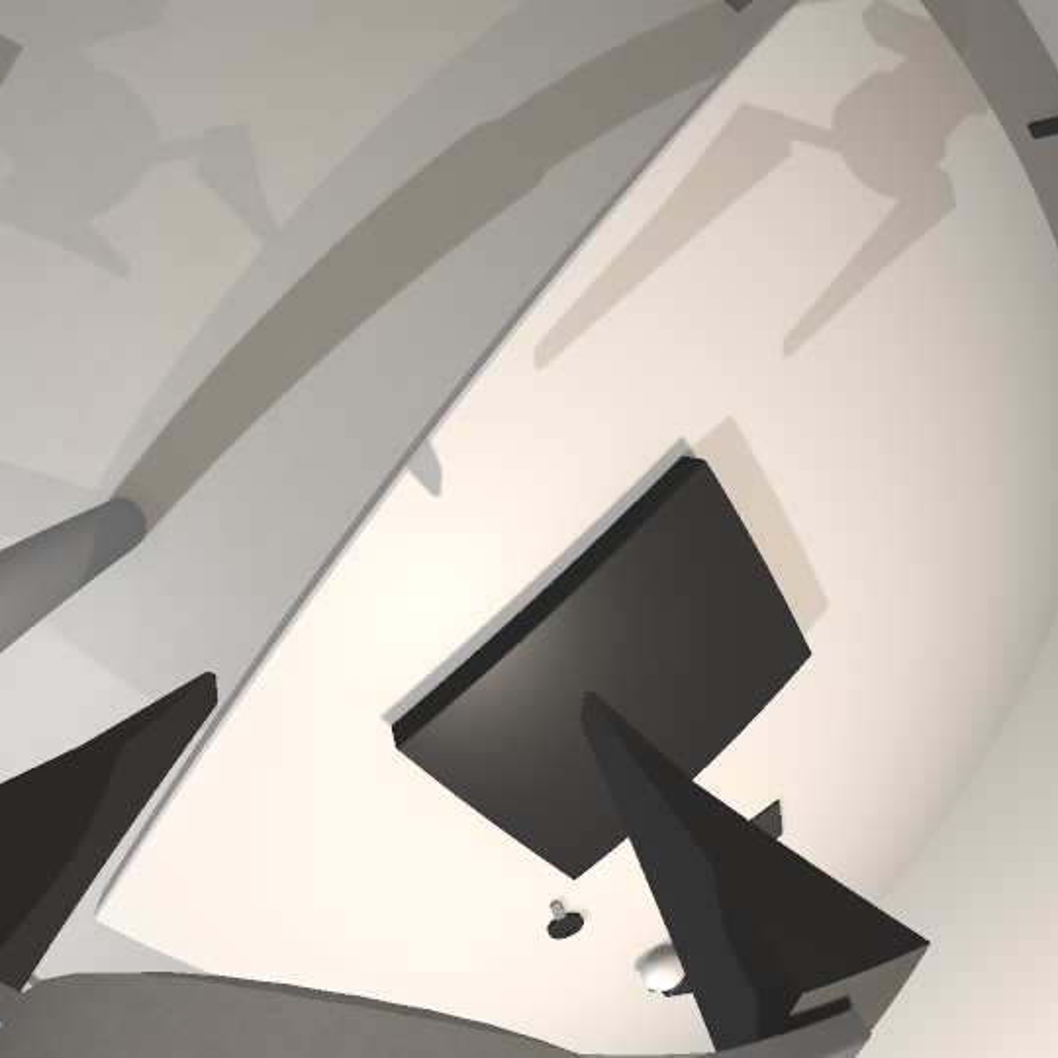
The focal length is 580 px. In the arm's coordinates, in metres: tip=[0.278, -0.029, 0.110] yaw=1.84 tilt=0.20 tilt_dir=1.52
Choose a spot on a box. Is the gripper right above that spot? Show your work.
Box: pixel (622, 635)
Spot straight below the gripper: (369, 591)
Offset right in the picture: about 0.117 m
Offset up in the picture: about -0.018 m
Picture right, in the arm's axes = (cos(yaw), sin(yaw)) = (cos(1.84), sin(1.84)) = (-0.266, 0.964)
Picture up, in the arm's axes = (-sin(yaw), cos(yaw)) = (-0.964, -0.266)
Move = offset right * picture right + offset up * picture up = 0.117 * (-0.266, 0.964) + (-0.018) * (-0.964, -0.266) = (-0.014, 0.118) m
New position = tip + move = (0.278, -0.029) + (-0.014, 0.118) = (0.264, 0.089) m
Length of the move = sqrt((-0.014)^2 + 0.118^2) = 0.119 m
Lined up (within 0.02 m)? 0.119 >= 0.02, so no
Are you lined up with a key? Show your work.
Key: pixel (563, 921)
Spot straight below the gripper: (369, 591)
Offset right in the picture: about 0.127 m
Offset up in the picture: about -0.243 m
Picture right, in the arm's axes = (cos(yaw), sin(yaw)) = (cos(1.84), sin(1.84)) = (-0.266, 0.964)
Picture up, in the arm's axes = (-sin(yaw), cos(yaw)) = (-0.964, -0.266)
Move = offset right * picture right + offset up * picture up = 0.127 * (-0.266, 0.964) + (-0.243) * (-0.964, -0.266) = (0.200, 0.187) m
New position = tip + move = (0.278, -0.029) + (0.200, 0.187) = (0.478, 0.158) m
Length of the move = sqrt(0.200^2 + 0.187^2) = 0.274 m
Lined up (within 0.02 m)? 0.274 >= 0.02, so no
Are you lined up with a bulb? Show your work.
Bulb: pixel (663, 970)
Spot straight below the gripper: (369, 591)
Offset right in the picture: about 0.217 m
Offset up in the picture: about -0.316 m
Picture right, in the arm's axes = (cos(yaw), sin(yaw)) = (cos(1.84), sin(1.84)) = (-0.266, 0.964)
Picture up, in the arm's axes = (-sin(yaw), cos(yaw)) = (-0.964, -0.266)
Move = offset right * picture right + offset up * picture up = 0.217 * (-0.266, 0.964) + (-0.316) * (-0.964, -0.266) = (0.247, 0.293) m
New position = tip + move = (0.278, -0.029) + (0.247, 0.293) = (0.525, 0.264) m
Length of the move = sqrt(0.247^2 + 0.293^2) = 0.383 m
Lined up (within 0.02 m)? 0.383 >= 0.02, so no
